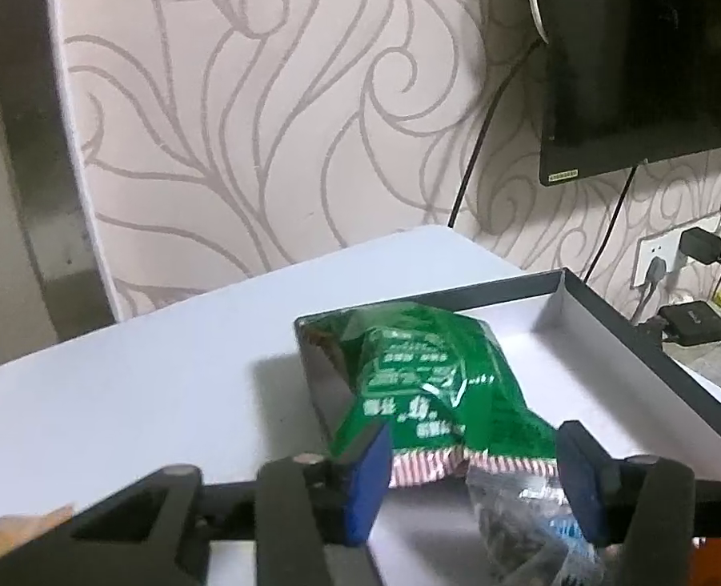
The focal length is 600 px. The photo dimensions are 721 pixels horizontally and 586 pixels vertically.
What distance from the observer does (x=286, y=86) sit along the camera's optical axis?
506mm

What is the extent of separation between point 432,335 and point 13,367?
30.7cm

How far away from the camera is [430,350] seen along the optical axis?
0.23 meters

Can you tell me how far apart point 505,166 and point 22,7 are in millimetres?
523

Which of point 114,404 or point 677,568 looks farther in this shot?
point 114,404

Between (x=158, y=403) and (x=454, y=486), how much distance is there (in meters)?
0.18

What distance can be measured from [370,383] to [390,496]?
0.06 metres

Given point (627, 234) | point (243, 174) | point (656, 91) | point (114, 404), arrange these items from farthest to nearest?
point (627, 234)
point (656, 91)
point (243, 174)
point (114, 404)

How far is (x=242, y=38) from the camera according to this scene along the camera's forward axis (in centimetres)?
46.9

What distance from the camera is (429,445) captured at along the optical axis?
0.707ft

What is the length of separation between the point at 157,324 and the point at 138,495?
1.076 feet

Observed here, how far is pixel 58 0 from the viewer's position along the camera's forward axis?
383 millimetres

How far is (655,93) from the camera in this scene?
1.949ft

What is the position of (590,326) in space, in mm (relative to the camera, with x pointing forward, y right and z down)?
(319, 131, 19)

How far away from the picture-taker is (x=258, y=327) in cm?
38.6

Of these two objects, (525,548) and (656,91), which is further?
(656,91)

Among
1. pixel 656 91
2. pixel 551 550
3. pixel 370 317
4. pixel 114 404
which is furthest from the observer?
pixel 656 91

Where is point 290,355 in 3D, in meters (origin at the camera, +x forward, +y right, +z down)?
(0.357, -0.043, 0.037)

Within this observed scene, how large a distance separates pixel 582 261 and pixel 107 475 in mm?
682

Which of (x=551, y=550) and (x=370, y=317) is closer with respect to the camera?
(x=551, y=550)

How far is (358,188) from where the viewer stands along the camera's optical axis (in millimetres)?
583

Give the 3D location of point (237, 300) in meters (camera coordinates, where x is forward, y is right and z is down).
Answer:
(0.417, -0.088, 0.005)

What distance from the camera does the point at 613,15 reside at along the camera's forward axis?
0.52m
